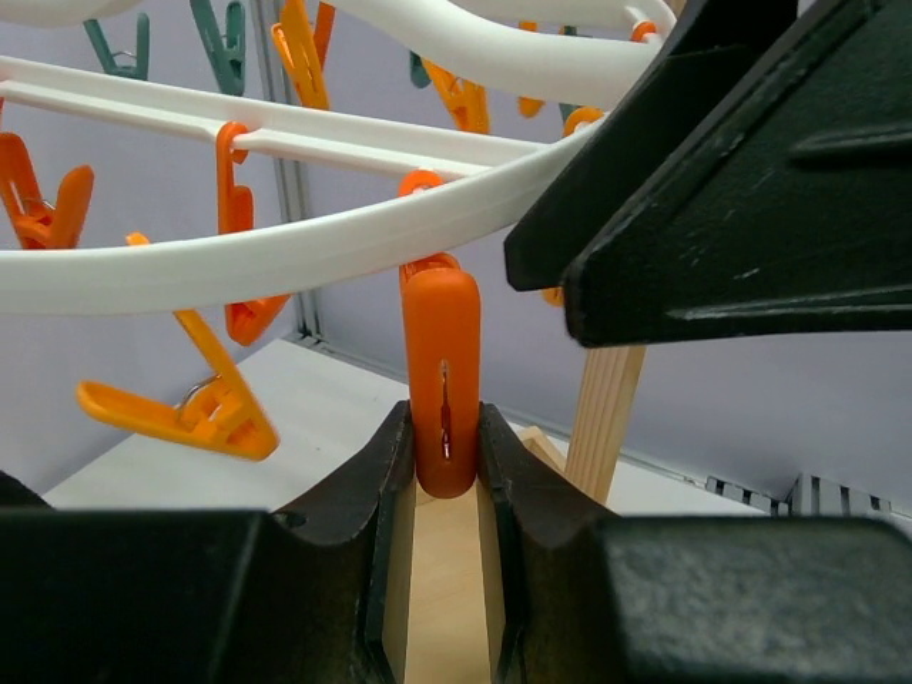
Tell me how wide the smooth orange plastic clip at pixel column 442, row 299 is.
0.6in.
